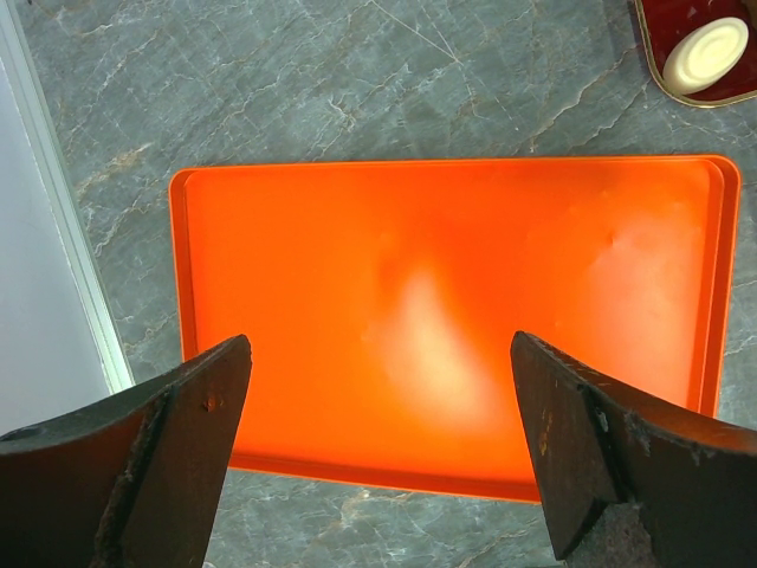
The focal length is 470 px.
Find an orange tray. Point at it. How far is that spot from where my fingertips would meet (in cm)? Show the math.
Where the fingertips would meet: pixel (380, 343), depth ≈ 14.9 cm
Orange tray: pixel (380, 283), depth ≈ 28.8 cm
Ahead = object depth - fingertip depth = 28.8 - 14.9 = 13.9 cm
Right of the fingertips ≈ -0.2 cm
Down from the fingertips ≈ -2.0 cm
Distance = sqrt(ahead^2 + right^2 + down^2) = sqrt(13.9^2 + (-0.2)^2 + (-2.0)^2) = 14.0 cm
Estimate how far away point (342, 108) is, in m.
0.276
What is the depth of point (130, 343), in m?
0.333
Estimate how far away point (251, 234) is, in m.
0.300
